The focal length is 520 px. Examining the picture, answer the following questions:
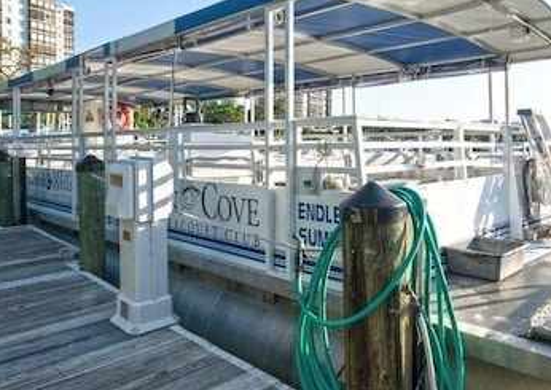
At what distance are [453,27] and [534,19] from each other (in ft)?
2.70

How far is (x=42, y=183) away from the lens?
361 inches

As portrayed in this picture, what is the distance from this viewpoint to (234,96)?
10788 mm

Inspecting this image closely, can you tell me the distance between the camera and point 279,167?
14.4 feet

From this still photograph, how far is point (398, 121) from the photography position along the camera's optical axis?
4.01 m

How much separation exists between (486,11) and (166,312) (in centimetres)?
409

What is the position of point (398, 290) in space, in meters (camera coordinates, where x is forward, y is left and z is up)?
(2.67, -0.64, -0.49)

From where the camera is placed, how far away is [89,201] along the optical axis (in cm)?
566

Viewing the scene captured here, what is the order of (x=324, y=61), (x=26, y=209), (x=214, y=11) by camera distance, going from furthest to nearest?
1. (x=26, y=209)
2. (x=324, y=61)
3. (x=214, y=11)

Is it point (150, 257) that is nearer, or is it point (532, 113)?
point (150, 257)

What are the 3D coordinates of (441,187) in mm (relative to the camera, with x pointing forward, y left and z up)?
(4462, -1458, 73)

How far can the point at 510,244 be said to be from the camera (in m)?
4.67

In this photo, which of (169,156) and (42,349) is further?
(169,156)

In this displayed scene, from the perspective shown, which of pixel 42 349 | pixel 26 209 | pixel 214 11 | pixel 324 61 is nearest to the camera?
pixel 42 349

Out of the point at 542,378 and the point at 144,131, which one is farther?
the point at 144,131

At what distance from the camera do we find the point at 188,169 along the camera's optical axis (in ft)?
19.9

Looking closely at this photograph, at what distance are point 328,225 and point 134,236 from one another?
1516mm

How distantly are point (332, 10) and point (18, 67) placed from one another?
4536cm

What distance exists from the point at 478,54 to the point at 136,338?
17.5ft

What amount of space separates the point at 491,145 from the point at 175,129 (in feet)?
11.3

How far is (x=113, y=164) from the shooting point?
4108 mm

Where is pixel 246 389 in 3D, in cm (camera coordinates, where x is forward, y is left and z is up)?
(317, 17, -115)

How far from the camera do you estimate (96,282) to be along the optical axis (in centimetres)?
544
